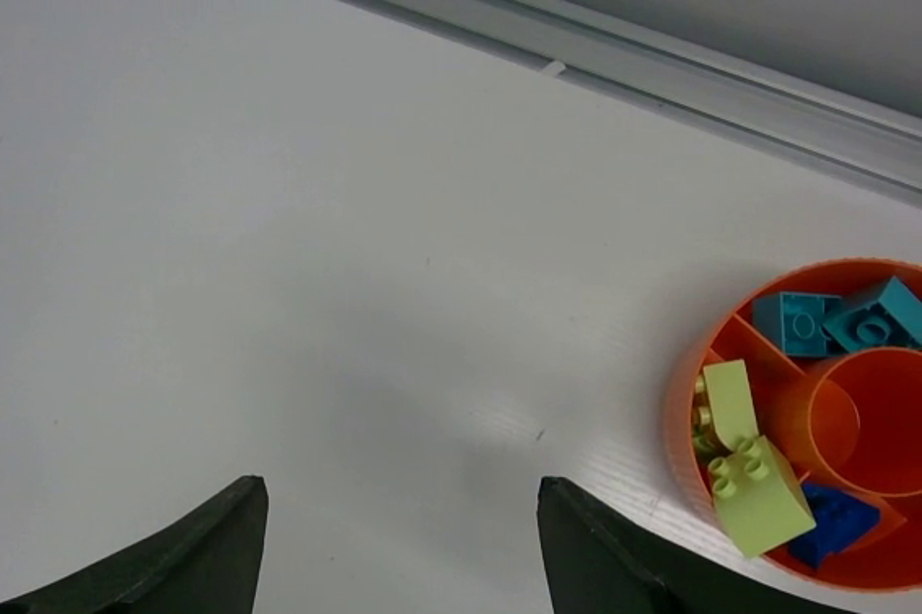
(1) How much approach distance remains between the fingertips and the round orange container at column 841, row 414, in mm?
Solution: Approximately 134 millimetres.
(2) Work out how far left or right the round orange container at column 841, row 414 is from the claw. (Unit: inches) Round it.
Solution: Approximately 9 inches right.
